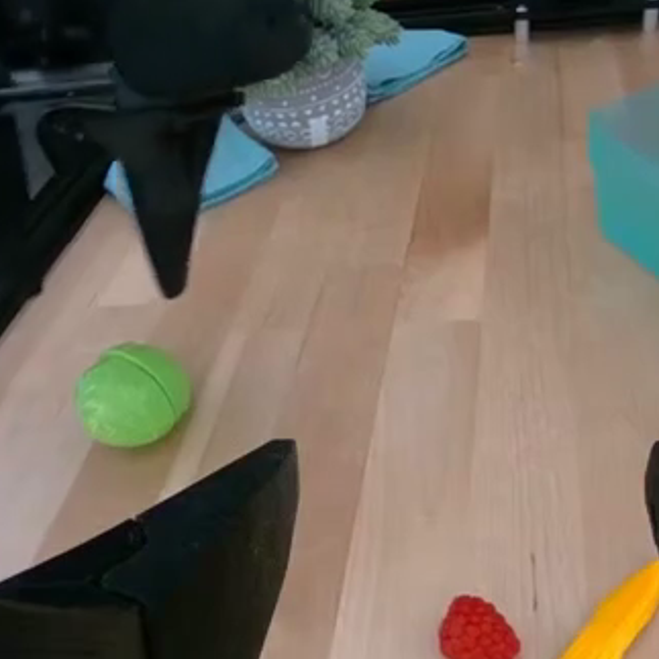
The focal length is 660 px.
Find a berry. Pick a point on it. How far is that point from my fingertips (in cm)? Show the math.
Where the fingertips would meet: at (477, 471), depth ≈ 11.0 cm
Berry: at (476, 633), depth ≈ 22.1 cm
Forward = object depth - fingertip depth = 22.1 - 11.0 = 11.1 cm
Right of the fingertips ≈ 1.0 cm
Down from the fingertips ≈ 7.4 cm
Total distance = sqrt(forward^2 + right^2 + down^2) = sqrt(11.1^2 + 1.0^2 + 7.4^2) = 13.4 cm
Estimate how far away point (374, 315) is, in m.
0.359
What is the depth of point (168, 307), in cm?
38.8
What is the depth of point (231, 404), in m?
0.329
